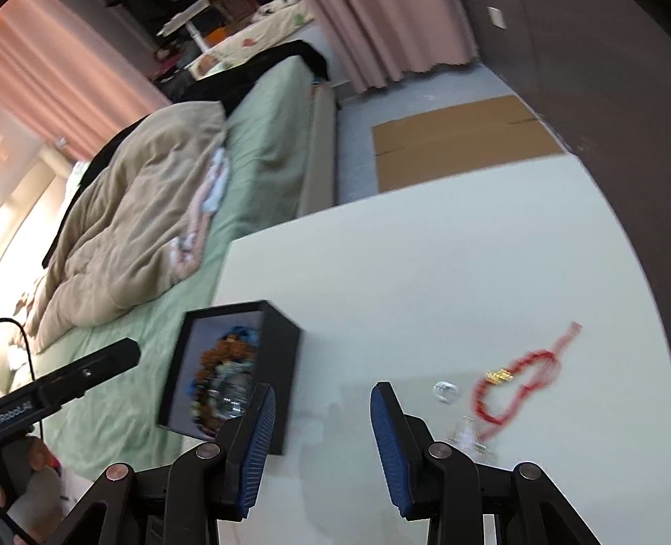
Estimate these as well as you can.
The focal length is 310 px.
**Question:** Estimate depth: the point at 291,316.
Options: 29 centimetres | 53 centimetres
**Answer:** 29 centimetres

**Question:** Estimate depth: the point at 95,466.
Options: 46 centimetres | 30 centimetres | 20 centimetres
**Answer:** 30 centimetres

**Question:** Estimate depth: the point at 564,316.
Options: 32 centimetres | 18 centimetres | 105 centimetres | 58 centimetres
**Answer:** 18 centimetres

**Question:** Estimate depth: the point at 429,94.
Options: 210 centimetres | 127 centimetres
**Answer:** 127 centimetres

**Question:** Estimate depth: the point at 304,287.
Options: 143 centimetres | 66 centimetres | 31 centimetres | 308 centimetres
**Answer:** 31 centimetres

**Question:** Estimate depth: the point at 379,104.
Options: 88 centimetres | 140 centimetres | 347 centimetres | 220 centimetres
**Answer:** 140 centimetres

